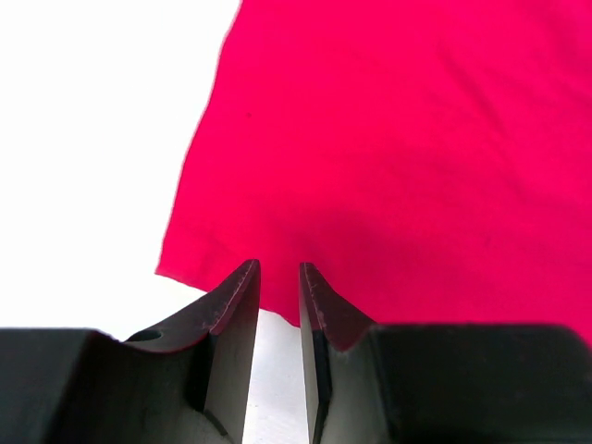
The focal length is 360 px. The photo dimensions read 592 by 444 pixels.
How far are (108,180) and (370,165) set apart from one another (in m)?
0.155

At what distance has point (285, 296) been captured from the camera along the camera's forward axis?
21.4 centimetres

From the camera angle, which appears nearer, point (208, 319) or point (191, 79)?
point (208, 319)

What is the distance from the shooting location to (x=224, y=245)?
0.700 ft

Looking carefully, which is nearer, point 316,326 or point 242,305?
point 316,326

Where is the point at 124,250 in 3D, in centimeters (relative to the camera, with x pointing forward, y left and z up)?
(21.7, 10.1, -1.3)

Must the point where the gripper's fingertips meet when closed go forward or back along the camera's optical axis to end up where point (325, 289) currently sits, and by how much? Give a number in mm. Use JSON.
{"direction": "back", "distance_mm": 41}

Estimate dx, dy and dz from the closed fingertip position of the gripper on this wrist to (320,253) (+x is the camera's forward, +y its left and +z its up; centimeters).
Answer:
(6.3, -2.2, 0.2)

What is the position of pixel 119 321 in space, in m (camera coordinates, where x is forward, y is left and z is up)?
(0.220, 0.106, -0.057)

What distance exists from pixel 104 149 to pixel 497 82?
229 millimetres

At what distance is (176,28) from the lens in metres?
0.208

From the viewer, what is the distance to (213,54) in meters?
0.208

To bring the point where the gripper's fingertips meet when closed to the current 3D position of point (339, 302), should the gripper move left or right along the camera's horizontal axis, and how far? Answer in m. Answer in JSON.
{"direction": "right", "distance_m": 0.018}

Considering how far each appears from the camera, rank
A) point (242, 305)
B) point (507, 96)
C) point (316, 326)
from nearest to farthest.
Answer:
1. point (316, 326)
2. point (242, 305)
3. point (507, 96)

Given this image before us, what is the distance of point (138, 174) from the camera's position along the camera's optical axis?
0.214 metres

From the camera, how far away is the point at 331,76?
0.671 ft

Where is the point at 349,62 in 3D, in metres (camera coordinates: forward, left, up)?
(0.203, -0.032, 0.093)

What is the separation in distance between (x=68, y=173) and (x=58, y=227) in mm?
33

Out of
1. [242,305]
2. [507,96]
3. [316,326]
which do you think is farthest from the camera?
[507,96]

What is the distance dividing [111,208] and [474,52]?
22.7cm

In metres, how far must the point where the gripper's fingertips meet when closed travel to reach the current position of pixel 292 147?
0.087

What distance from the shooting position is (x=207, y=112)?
209mm

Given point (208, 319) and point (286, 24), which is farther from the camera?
point (286, 24)

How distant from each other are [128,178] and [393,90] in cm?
16.3

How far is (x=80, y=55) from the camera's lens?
210 mm

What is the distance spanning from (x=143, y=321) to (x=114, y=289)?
2.6 centimetres

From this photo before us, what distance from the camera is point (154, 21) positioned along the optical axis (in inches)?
8.19
